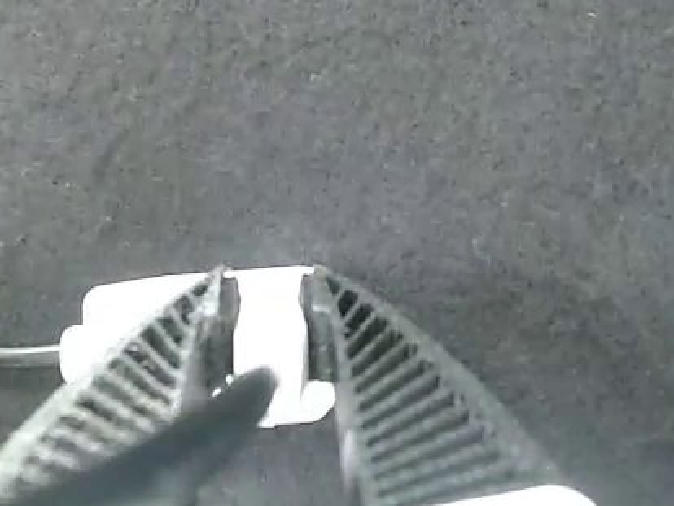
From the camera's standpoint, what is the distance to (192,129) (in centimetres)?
17.5

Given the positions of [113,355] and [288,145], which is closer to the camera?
[113,355]

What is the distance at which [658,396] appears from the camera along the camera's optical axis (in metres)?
0.156

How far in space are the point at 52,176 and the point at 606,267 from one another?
0.429 ft

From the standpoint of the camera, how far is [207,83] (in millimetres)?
175

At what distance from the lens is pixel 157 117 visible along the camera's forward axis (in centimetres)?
17.6

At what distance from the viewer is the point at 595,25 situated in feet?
0.536

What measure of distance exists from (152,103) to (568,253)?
10.4 centimetres

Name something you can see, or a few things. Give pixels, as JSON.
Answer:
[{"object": "white plug", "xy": [272, 332]}]

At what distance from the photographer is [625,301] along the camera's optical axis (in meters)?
0.158

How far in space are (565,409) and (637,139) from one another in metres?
0.061

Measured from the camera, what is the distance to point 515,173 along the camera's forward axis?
0.536 ft

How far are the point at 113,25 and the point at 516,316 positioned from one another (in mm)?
120

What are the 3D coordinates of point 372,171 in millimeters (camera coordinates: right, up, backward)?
(8, 19, -168)

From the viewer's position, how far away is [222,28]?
0.576 feet

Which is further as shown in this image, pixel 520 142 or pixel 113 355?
pixel 520 142

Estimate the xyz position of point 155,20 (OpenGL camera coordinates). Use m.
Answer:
(-0.045, 0.057, -0.178)
